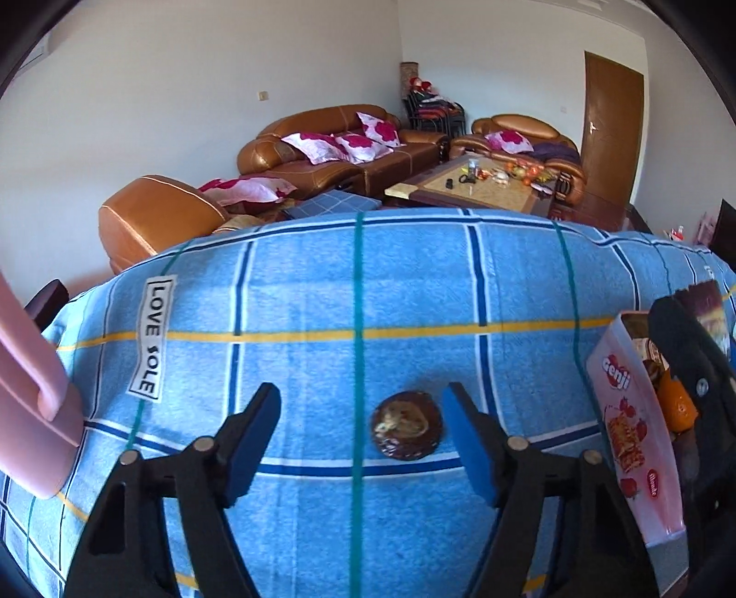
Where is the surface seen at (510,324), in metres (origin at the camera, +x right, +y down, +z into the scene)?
(0.097, 0.006, 0.164)

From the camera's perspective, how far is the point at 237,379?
6.35 inches

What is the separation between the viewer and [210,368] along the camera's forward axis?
0.163m

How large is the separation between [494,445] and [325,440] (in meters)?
0.098

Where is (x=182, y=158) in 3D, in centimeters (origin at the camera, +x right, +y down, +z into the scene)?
(-129.9, -114.4, 153.2)

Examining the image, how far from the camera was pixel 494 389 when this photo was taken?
0.152 m

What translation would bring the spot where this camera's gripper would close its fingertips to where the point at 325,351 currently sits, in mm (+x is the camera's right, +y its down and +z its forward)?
(-20, -13, 35)

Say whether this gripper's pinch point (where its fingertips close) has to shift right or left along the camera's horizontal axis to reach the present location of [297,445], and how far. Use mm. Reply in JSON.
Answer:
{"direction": "left", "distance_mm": 34}

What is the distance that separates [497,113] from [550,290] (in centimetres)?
406.6

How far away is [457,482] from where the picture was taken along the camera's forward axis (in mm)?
118

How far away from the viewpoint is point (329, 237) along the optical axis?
0.185 meters

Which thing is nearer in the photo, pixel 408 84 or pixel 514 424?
pixel 514 424

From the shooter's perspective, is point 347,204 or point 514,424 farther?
point 347,204

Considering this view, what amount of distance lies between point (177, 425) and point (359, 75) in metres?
3.655

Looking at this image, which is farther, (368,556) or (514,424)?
(514,424)

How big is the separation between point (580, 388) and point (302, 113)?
2703mm

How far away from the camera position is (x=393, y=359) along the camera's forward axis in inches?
6.42

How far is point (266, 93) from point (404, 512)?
2747mm

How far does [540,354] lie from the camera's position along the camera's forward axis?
0.161 metres

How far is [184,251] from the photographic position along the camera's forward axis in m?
0.201

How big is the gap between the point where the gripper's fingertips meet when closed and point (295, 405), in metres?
0.049

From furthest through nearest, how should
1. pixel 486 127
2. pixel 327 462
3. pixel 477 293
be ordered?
1. pixel 486 127
2. pixel 477 293
3. pixel 327 462

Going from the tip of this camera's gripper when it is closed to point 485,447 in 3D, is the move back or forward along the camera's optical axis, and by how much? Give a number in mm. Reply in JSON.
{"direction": "back", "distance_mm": 59}

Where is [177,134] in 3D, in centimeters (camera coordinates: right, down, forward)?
(-131.3, -130.0, 140.0)

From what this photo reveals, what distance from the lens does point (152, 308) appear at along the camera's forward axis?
0.177 metres

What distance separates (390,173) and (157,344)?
2.201 meters

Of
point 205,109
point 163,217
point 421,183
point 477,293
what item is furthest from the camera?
point 205,109
